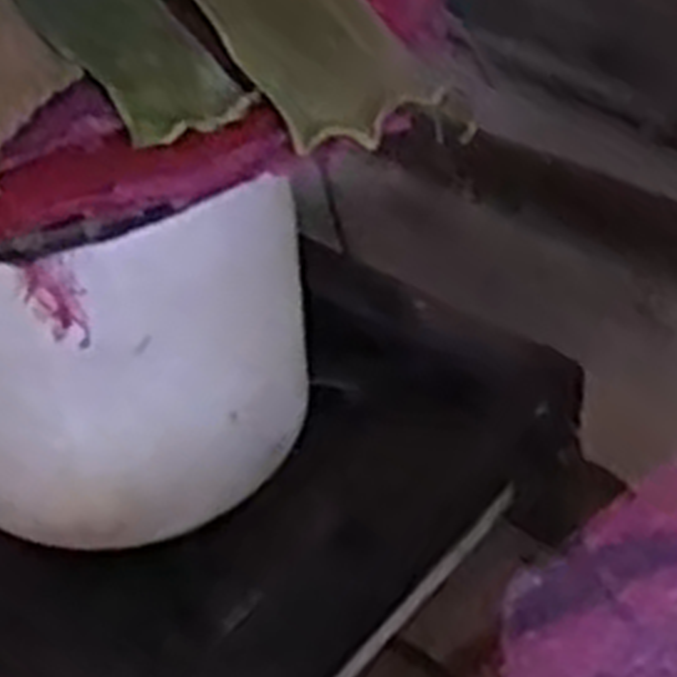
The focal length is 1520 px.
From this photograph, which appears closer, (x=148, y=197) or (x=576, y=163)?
(x=148, y=197)

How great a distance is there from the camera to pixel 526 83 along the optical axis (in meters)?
1.100

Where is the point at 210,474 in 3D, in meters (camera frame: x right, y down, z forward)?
(-0.063, 0.066, 0.755)

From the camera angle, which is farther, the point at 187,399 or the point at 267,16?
the point at 187,399

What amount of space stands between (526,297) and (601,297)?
0.065m

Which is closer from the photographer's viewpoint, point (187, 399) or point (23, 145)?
point (23, 145)

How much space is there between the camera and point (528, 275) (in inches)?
45.97

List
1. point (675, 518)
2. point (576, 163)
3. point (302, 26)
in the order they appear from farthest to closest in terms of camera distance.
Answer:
point (576, 163) → point (675, 518) → point (302, 26)

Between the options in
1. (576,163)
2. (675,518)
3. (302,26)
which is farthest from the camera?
(576,163)

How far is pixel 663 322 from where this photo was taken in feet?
3.613

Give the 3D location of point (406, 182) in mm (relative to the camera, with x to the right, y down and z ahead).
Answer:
(53, -121, 1175)

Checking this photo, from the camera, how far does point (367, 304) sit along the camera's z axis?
855 millimetres

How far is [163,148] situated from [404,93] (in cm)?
9.1

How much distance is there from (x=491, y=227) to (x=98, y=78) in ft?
2.117

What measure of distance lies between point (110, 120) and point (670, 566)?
0.295 meters

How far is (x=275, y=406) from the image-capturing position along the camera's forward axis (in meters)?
0.765

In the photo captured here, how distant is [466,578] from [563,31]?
410 millimetres

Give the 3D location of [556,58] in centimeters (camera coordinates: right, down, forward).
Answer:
(15.7, -20.2, 108.6)

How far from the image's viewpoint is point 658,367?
43.86 inches

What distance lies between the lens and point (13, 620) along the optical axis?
0.768 metres

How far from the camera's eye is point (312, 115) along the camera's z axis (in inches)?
21.10

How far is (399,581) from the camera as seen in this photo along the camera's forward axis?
753 millimetres

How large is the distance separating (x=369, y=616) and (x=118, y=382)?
0.171 meters
